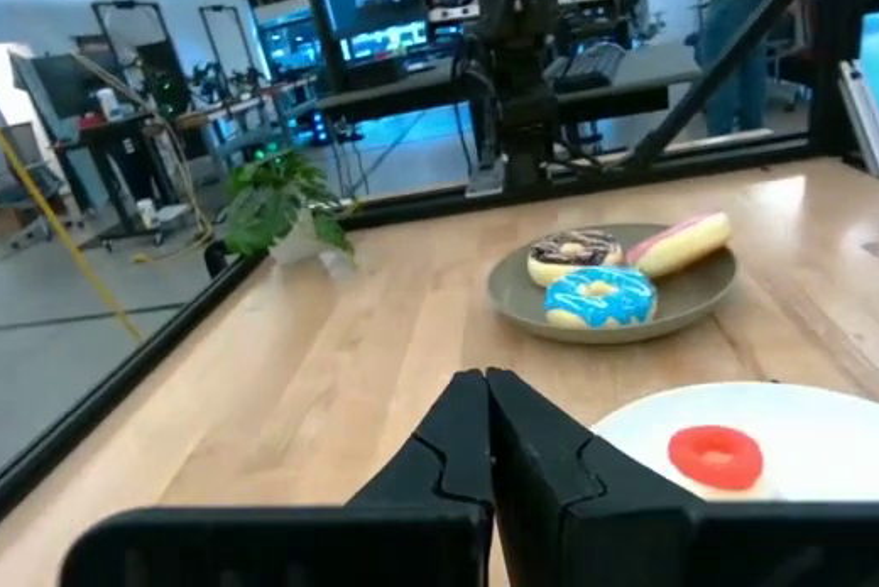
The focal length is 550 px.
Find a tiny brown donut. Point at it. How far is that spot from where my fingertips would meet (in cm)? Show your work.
Where the fingertips would meet: pixel (477, 383), depth: about 11.0 cm
Tiny brown donut: pixel (575, 249), depth: about 49.6 cm
Forward = object depth - fingertip depth = 49.6 - 11.0 = 38.6 cm
Right of the fingertips: about 12.5 cm
Down from the fingertips: about -5.4 cm
Straight-line distance = sqrt(forward^2 + right^2 + down^2) = sqrt(38.6^2 + 12.5^2 + (-5.4)^2) = 40.9 cm
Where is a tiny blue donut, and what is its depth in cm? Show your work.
Location: (600, 298)
Opposite edges: (546, 298), (656, 298)
Apparent span = 656 - 546 = 110 px
Real span: about 8.0 cm
Distance from the camera = focal length * real span / apparent span = 550 * 8.0 / 110 = 40.0 cm
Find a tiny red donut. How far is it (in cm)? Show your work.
Location: (714, 452)
Opposite edges: (670, 458), (761, 458)
Apparent span = 761 - 670 = 91 px
Real span: about 4.1 cm
Distance from the camera = focal length * real span / apparent span = 550 * 4.1 / 91 = 24.8 cm
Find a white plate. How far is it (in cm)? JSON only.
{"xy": [852, 450], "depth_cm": 26.8}
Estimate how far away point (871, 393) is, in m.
0.310
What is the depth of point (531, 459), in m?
0.069
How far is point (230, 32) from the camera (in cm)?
464.0
